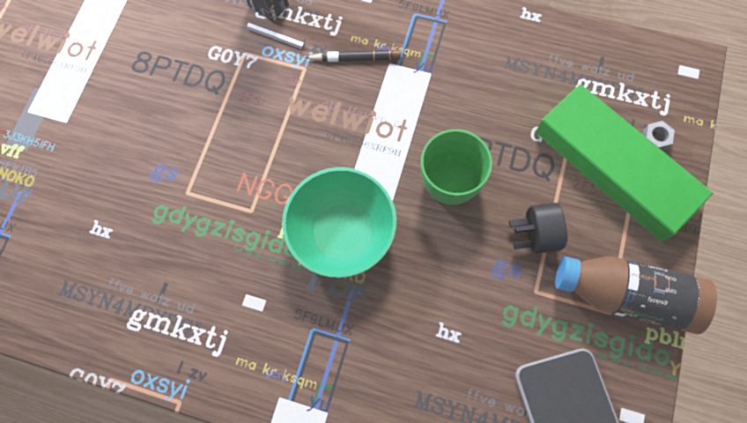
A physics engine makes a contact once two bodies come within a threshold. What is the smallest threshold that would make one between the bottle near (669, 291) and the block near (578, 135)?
About 3.4 cm.
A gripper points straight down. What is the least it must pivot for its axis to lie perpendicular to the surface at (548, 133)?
About 90°.
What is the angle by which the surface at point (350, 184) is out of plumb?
About 30°.
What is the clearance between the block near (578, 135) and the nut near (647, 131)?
About 1.1 cm.
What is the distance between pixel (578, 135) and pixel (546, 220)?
About 9.9 cm.
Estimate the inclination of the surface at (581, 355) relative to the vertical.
About 88°.
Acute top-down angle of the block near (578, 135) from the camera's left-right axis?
About 47°.
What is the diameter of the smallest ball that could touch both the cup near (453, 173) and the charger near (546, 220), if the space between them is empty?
About 4.1 cm.
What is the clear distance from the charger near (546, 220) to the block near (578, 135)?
About 5.4 cm.
